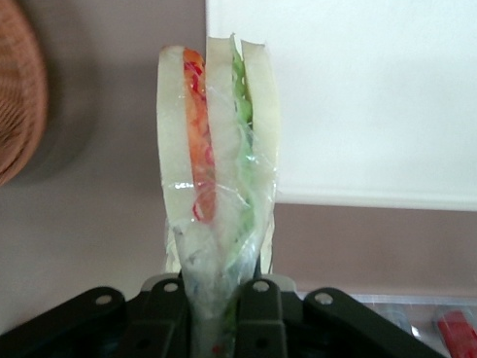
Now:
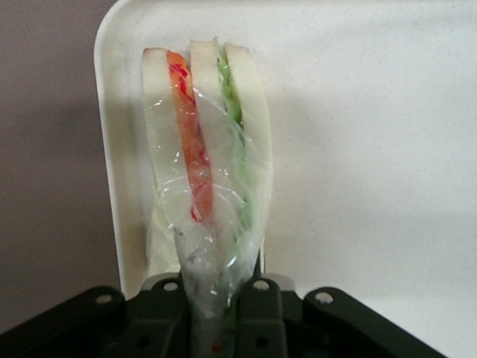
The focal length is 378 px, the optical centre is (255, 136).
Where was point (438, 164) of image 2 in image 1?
[364, 54]
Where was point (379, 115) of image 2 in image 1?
[337, 29]
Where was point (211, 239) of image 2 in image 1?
moved
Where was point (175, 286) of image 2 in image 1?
on the gripper
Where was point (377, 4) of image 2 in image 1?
out of view
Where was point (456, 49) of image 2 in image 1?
out of view
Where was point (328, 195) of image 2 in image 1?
[312, 68]
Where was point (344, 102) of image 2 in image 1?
[322, 22]
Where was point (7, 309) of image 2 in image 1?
[141, 128]
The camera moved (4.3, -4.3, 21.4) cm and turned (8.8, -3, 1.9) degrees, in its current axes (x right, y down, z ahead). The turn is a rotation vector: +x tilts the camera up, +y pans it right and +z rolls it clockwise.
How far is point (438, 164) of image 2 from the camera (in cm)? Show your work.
Match in image 1: (364, 54)
Lens distortion: small
Without the rotation = (364, 54) rotated by (-8.8, 3, -1.9) degrees = (381, 109)
Shift in x = 381 − 438 = -57 px
Pixels from centre = 381 − 255 = 126 px
Depth = (focal length × move right − pixels from centre × move ahead) ÷ shift = (378 × 4.3 − 126 × 21.4) ÷ (-57) = (1625.4 − 2696.4) ÷ (-57) = -1071 ÷ (-57) = 18.8 cm
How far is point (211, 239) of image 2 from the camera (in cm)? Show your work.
Match in image 1: it moved, so can't triangulate
Depth ≈ 13.2 cm
